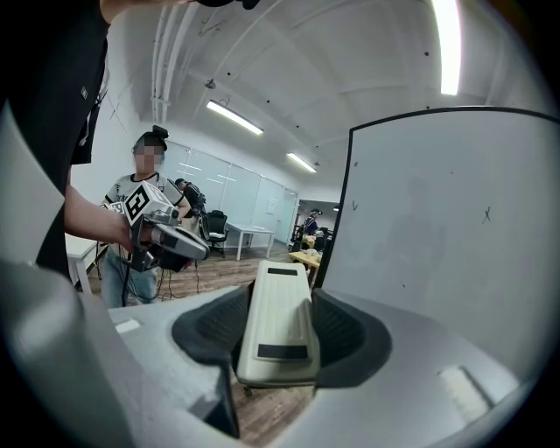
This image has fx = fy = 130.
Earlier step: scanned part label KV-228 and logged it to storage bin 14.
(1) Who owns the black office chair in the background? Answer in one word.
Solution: Unknown
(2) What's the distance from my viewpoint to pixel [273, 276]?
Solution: 0.4 ft
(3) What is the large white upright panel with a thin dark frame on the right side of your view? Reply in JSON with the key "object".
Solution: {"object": "whiteboard"}
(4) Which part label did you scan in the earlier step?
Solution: The part label I scanned was KV-228.
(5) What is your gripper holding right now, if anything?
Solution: I am holding a cream-coloured, elongated object with dark rectangular patches near its ends.
